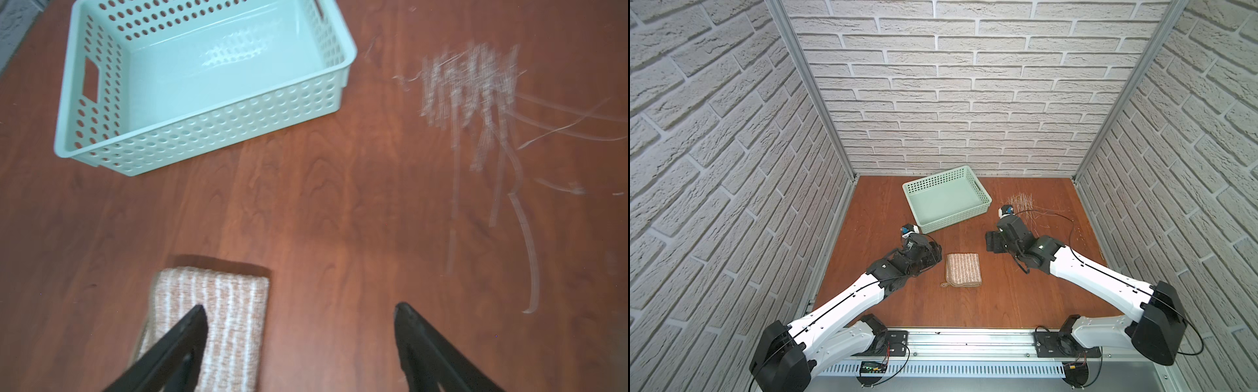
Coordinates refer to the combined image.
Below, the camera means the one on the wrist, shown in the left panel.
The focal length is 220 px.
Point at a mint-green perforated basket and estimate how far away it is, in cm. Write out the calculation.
Location: (211, 139)
Edges: (61, 87), (343, 87)
Size in pixels = 343 - 61 = 282 px
Actual size ≈ 35.6 cm
Distance from the camera = focal length * actual size / size in pixels = 220 * 35.6 / 282 = 27.8 cm
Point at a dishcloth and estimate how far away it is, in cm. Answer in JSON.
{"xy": [220, 298], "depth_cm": 24.1}
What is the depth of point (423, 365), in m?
0.077
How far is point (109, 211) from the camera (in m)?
0.313
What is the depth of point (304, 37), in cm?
35.7
